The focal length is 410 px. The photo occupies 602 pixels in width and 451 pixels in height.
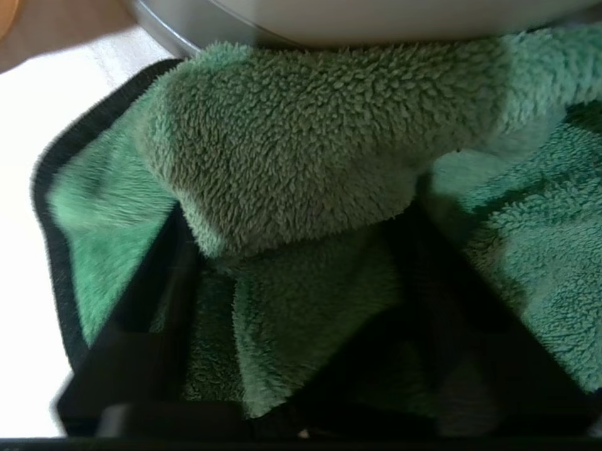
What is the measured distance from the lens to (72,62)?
0.111 meters

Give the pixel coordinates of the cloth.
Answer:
(303, 137)

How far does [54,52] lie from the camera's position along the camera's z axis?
0.356 feet

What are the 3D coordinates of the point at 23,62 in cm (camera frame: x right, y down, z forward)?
(-7.8, -4.6, 10.6)

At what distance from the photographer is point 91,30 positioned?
4.34 inches

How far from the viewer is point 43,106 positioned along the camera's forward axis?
110 mm

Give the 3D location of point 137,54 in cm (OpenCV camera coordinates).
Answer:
(-4.9, -5.1, 11.6)

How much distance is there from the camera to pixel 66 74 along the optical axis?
0.111 meters

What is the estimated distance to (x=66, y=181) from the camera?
0.284ft

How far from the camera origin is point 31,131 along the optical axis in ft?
0.362

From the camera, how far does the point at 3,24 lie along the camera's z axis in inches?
4.00

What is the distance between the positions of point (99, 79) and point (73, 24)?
16 mm
